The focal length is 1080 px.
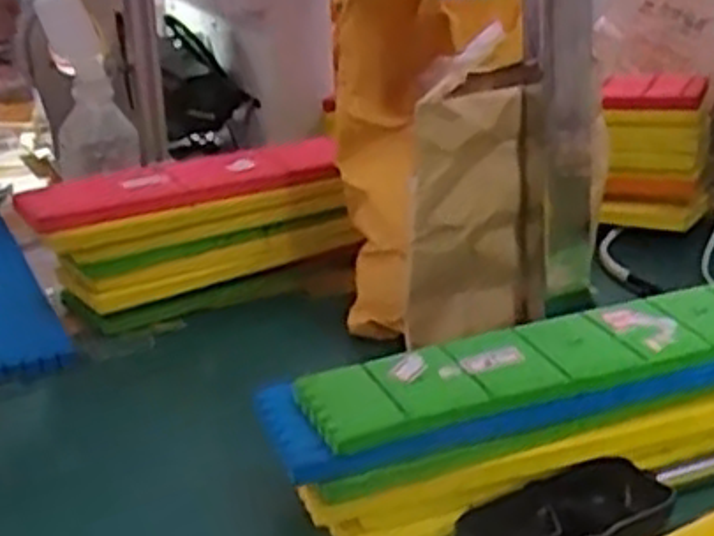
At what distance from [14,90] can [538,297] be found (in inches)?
39.33

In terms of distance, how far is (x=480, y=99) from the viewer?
0.59 metres

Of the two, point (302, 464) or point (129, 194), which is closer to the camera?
point (302, 464)

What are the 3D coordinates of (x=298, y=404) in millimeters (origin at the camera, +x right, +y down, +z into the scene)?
(-30, 70, 560)

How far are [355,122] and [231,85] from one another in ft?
1.06

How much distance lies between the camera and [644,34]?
103.6cm

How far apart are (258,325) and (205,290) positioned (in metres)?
0.05

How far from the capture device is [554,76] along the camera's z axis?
600 mm

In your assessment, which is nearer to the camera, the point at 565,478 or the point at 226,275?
the point at 565,478

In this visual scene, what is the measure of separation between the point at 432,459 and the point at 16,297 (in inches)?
16.97

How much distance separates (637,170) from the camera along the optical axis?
2.896 feet

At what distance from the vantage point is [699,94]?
0.91m

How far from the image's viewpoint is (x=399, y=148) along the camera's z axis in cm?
75.6

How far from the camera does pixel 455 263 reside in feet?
2.10

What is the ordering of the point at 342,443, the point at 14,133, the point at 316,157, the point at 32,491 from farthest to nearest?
the point at 14,133, the point at 316,157, the point at 32,491, the point at 342,443

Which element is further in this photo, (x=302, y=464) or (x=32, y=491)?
(x=32, y=491)

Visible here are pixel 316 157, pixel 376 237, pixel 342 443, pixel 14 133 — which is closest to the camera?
pixel 342 443

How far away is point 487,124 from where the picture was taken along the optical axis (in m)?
0.60

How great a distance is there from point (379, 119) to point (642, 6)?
424 millimetres

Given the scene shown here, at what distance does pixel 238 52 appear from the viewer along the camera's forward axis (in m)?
1.08

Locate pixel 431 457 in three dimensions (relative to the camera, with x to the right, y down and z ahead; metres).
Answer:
(0.037, 0.094, 0.534)

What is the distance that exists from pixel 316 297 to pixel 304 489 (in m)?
0.34

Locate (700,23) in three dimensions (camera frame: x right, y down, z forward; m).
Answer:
(0.317, -0.225, 0.969)
